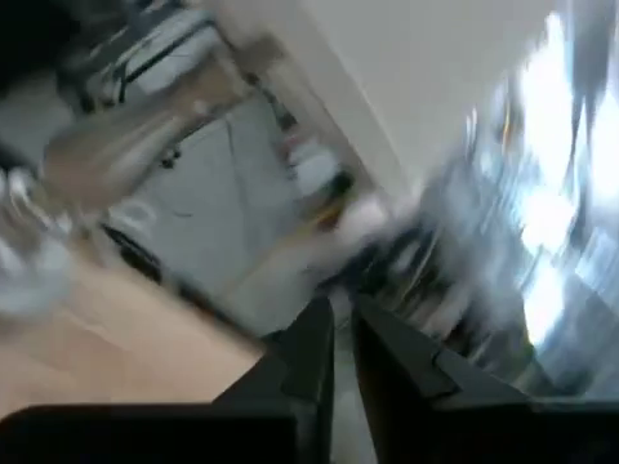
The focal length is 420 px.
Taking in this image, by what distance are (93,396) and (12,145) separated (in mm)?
230

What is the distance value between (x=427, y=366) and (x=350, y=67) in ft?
0.409

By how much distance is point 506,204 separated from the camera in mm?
2527

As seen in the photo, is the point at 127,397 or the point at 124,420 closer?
the point at 124,420

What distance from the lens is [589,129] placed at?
2.300 metres

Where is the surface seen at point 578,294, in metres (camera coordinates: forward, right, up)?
(2.591, 1.657, -0.386)

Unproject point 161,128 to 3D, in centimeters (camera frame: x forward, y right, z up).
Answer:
(26.4, -9.4, 6.6)

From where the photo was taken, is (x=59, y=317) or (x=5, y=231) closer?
(x=5, y=231)

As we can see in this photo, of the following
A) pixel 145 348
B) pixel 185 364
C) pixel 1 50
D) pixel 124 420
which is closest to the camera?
pixel 124 420

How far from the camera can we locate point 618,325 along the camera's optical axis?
8.301 ft

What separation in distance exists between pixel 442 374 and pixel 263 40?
0.127 meters

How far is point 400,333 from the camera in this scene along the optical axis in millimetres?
82

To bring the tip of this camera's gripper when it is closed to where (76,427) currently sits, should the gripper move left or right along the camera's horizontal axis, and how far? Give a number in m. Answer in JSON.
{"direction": "left", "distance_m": 0.027}

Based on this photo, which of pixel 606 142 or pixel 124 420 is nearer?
pixel 124 420

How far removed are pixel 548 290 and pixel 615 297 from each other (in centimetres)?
36.4

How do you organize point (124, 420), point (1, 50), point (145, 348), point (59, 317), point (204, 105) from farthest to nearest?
point (145, 348)
point (59, 317)
point (1, 50)
point (204, 105)
point (124, 420)

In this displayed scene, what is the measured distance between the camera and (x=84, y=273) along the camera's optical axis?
400mm

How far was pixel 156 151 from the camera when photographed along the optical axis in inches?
10.72

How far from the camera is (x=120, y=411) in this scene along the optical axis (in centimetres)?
3.5

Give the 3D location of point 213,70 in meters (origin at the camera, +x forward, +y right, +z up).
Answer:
(0.251, -0.058, 0.098)

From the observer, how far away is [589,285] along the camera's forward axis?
2.569 m

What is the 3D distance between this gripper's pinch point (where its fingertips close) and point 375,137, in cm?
9.0

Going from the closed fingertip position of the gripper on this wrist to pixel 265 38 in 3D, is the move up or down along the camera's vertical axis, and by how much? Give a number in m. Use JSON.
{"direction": "up", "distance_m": 0.088}

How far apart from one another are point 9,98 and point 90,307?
0.626 feet

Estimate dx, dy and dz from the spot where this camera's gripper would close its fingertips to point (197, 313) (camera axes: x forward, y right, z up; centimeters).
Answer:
(44.8, -15.8, -9.0)

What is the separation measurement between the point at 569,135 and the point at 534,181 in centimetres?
29.6

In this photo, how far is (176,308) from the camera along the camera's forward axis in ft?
1.696
